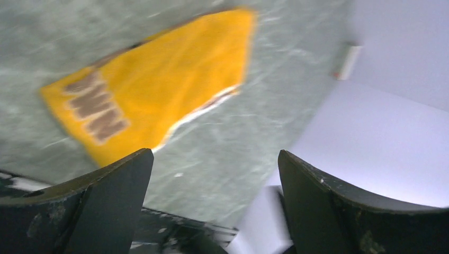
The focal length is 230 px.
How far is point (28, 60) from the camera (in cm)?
18.1
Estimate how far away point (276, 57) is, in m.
0.450
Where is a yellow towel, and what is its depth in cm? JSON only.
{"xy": [122, 102], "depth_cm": 23.4}
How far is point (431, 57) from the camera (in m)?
0.609
